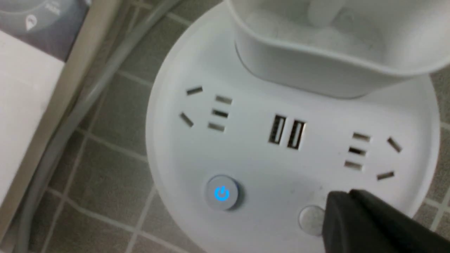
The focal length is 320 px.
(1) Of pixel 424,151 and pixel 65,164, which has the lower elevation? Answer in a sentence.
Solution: The one that's lower is pixel 65,164.
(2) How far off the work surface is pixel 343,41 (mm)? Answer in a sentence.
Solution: Relative to the work surface, the height of pixel 343,41 is 27 mm.
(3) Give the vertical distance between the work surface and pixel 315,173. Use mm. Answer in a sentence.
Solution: Relative to the work surface, the height of pixel 315,173 is 29 mm.
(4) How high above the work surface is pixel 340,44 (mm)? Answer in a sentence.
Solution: Relative to the work surface, the height of pixel 340,44 is 27 mm.
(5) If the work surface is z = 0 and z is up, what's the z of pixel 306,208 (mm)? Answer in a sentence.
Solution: Pixel 306,208 is 29 mm above the work surface.
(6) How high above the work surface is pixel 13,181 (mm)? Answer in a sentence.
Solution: Measured up from the work surface, pixel 13,181 is at 32 mm.
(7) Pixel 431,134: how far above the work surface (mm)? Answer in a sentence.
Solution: Pixel 431,134 is 27 mm above the work surface.
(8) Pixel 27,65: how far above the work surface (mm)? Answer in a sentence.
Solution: Pixel 27,65 is 33 mm above the work surface.
